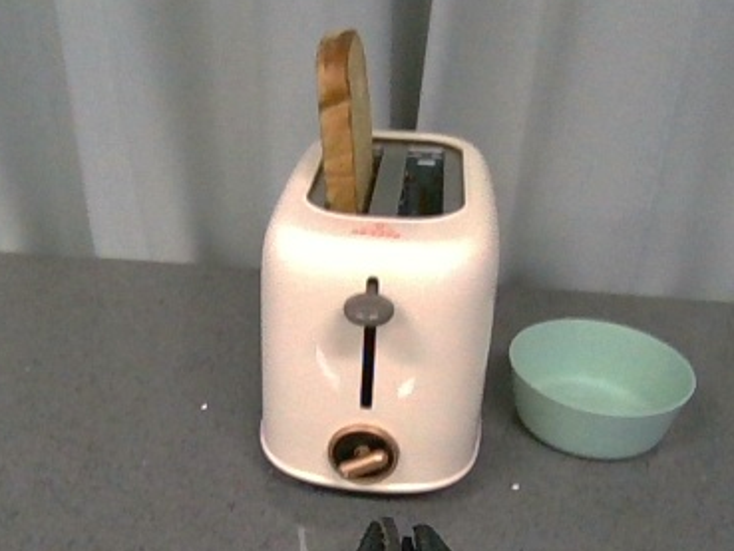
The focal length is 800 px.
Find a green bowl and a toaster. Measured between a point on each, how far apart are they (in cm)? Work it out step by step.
Green bowl: pixel (599, 386), depth ~ 57.6 cm
Toaster: pixel (378, 297), depth ~ 37.7 cm
Offset in the image plane ~ 18.0 cm
Depth offset = 57.6 - 37.7 = 19.9 cm
Straight-line distance = sqrt(offset in the image plane**2 + depth offset**2) = sqrt(18.0**2 + 19.9**2) = 26.8 cm
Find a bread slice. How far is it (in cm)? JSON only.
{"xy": [339, 54], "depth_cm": 42.4}
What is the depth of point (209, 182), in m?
0.725
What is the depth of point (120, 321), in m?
0.663
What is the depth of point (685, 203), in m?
0.675
